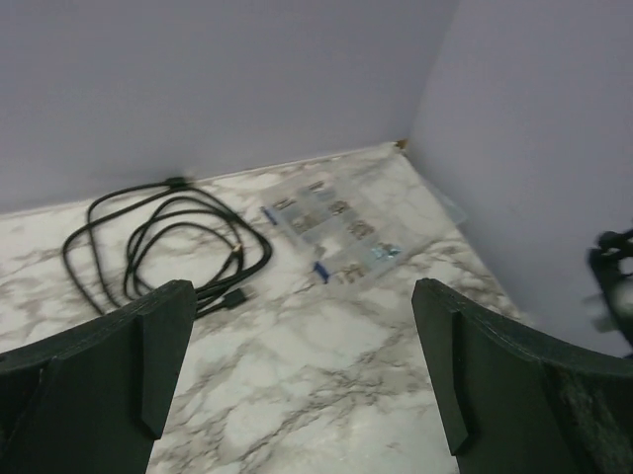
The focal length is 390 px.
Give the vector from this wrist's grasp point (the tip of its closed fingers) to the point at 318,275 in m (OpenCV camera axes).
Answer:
(0.006, 0.030, 0.393)

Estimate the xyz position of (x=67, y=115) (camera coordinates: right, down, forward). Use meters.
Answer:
(-0.308, -0.152, 0.471)

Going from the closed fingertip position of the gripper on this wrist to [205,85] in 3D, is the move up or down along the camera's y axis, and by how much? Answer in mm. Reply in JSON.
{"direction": "up", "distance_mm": 222}

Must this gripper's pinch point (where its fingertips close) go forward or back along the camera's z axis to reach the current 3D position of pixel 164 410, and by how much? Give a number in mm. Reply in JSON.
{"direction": "back", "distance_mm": 29}

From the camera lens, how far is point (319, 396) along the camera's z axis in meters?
0.45

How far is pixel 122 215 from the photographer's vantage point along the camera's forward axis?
56.2 cm

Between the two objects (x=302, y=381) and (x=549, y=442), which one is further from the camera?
(x=302, y=381)

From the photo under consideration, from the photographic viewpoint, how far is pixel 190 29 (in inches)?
17.64

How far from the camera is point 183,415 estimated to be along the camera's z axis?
0.42 metres

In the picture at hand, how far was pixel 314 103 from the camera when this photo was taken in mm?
599

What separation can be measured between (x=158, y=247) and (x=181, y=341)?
439 millimetres

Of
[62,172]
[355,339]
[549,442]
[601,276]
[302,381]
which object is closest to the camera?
[549,442]

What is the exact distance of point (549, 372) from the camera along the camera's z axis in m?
0.06

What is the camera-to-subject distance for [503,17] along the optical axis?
1.637ft

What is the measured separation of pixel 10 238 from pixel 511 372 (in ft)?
2.09

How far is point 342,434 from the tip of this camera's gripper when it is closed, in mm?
338

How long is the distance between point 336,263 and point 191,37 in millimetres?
339

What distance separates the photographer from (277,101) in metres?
0.57

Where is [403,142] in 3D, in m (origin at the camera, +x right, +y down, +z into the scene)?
(0.163, -0.188, 0.756)

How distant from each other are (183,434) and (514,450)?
0.41m

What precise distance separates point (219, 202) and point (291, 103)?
186 millimetres

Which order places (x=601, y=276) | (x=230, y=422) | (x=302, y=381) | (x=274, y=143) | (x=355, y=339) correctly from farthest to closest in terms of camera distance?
(x=274, y=143), (x=355, y=339), (x=302, y=381), (x=230, y=422), (x=601, y=276)

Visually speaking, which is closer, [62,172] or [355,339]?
[355,339]

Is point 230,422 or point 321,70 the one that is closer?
point 230,422

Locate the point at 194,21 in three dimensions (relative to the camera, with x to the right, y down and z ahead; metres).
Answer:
(-0.144, -0.251, 0.443)

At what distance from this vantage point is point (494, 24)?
51.5 cm

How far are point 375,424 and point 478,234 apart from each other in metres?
0.36
